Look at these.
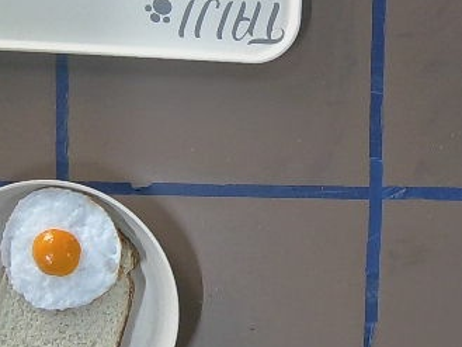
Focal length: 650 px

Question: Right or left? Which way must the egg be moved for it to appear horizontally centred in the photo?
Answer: right

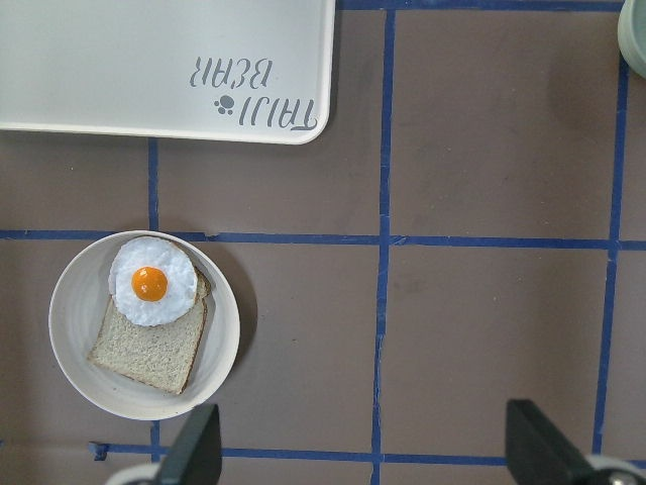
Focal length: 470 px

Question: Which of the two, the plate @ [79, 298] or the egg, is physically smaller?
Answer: the egg

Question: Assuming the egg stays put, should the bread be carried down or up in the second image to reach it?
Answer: up

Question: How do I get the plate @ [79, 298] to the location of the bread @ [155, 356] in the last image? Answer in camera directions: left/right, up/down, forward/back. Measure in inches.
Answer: right 3.2 in, then down 2.4 in, then back 0.1 in

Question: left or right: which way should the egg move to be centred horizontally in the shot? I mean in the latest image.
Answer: right

